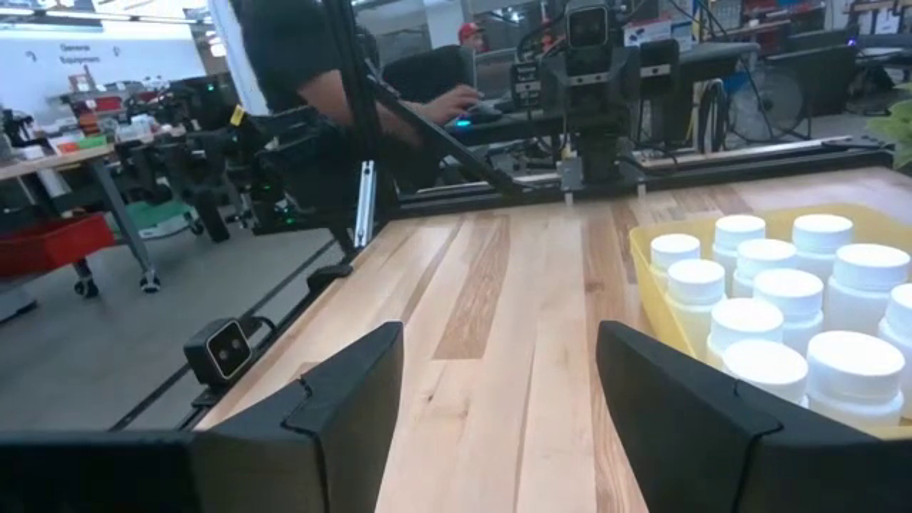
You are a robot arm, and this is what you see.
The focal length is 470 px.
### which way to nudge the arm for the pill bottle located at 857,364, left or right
right

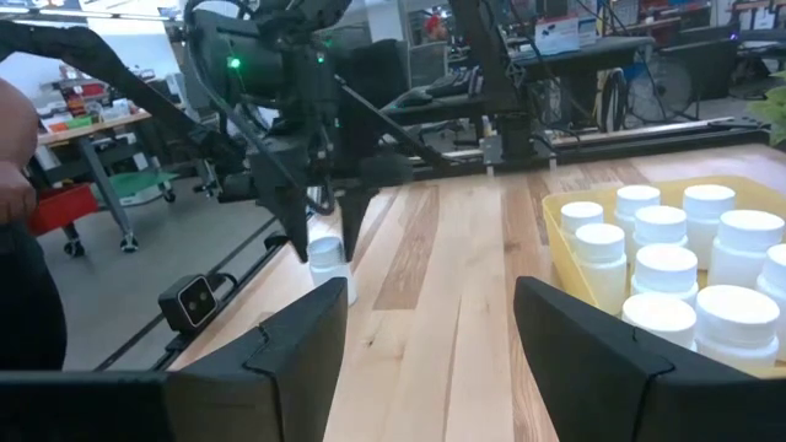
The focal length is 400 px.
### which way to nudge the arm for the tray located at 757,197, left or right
right

